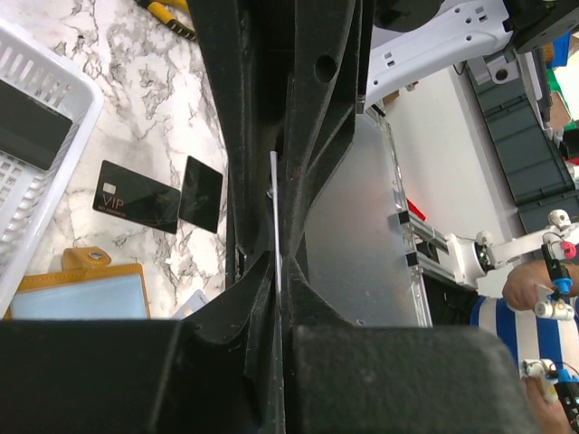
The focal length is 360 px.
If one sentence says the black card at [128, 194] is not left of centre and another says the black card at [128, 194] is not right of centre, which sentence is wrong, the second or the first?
The first.
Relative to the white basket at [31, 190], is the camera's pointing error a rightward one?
Yes.
